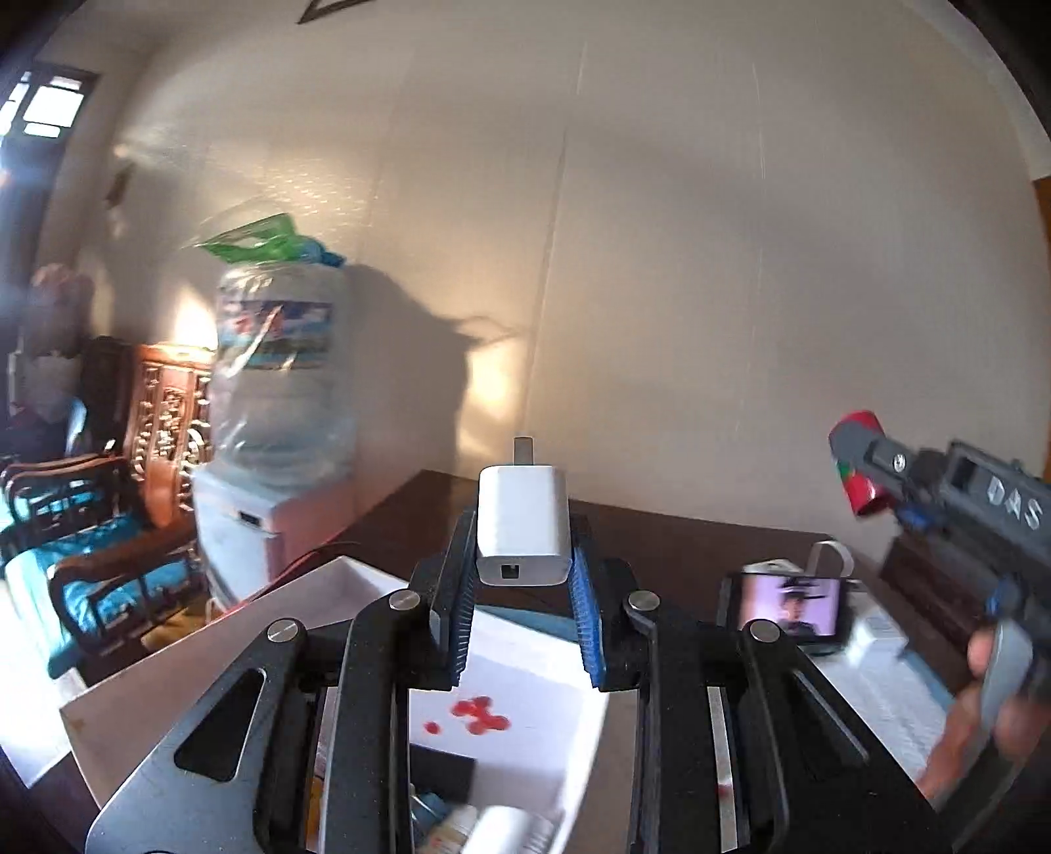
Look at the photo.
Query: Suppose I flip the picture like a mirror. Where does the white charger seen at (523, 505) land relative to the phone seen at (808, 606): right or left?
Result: right
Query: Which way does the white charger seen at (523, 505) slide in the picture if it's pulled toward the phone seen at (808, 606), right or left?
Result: right
